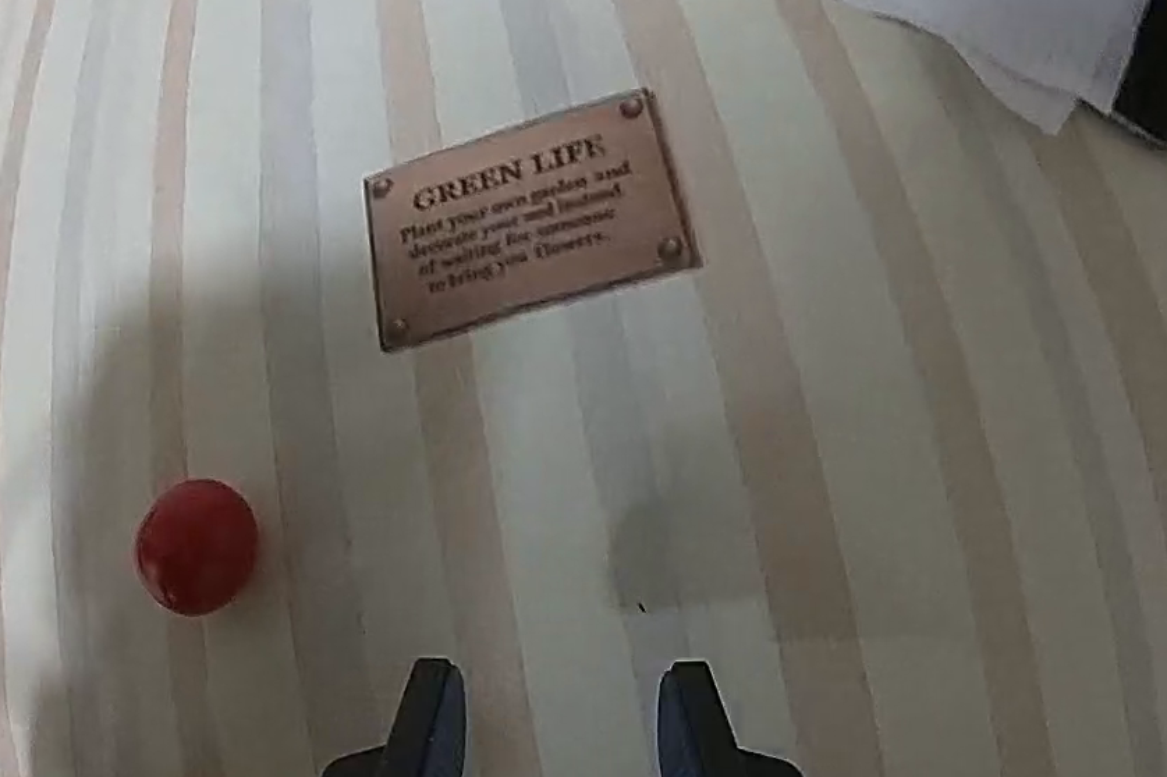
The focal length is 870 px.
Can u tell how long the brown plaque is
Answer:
about 0.073 meters
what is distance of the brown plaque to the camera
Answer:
about 0.187 meters
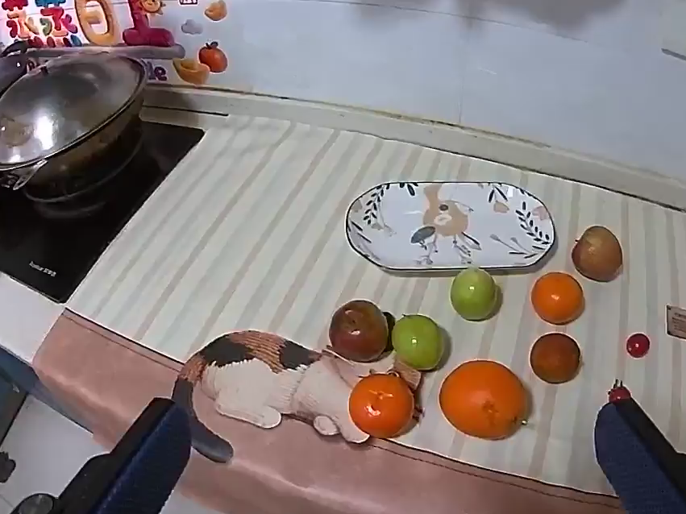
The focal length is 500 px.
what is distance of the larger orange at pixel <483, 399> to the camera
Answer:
about 0.441 meters
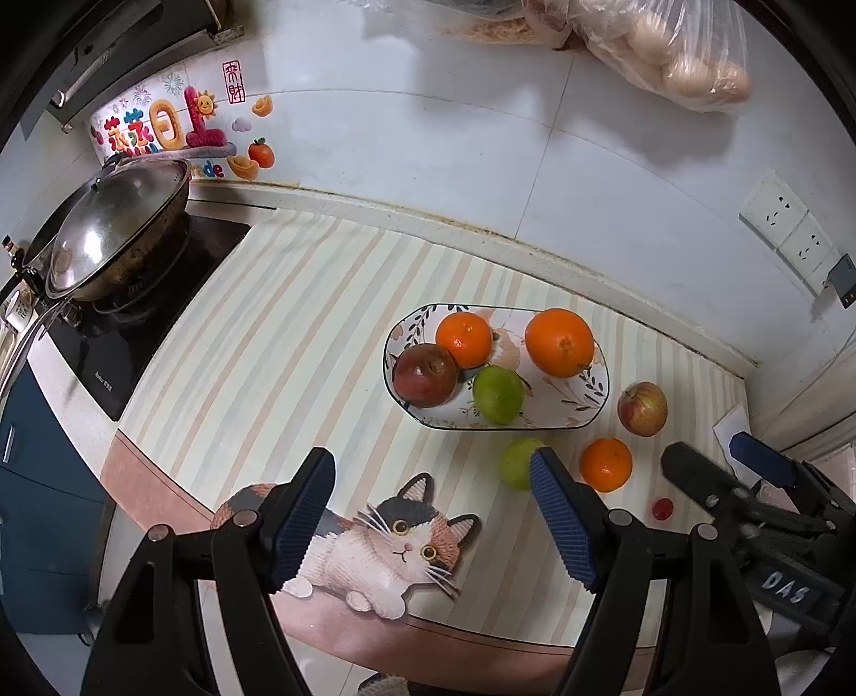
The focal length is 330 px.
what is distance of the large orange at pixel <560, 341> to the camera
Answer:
about 0.333 meters
